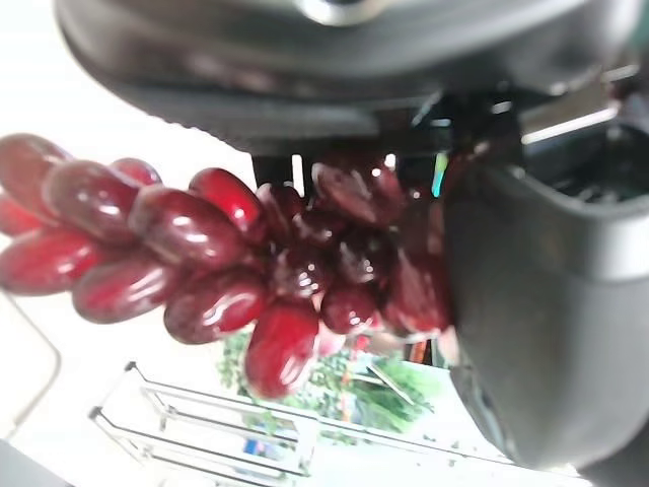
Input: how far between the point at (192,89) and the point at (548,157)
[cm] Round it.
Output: 6 centimeters.
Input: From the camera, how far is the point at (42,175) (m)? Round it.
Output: 0.08 meters.
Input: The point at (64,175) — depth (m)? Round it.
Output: 0.08 meters.
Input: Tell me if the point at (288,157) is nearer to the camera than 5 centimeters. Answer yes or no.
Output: No.
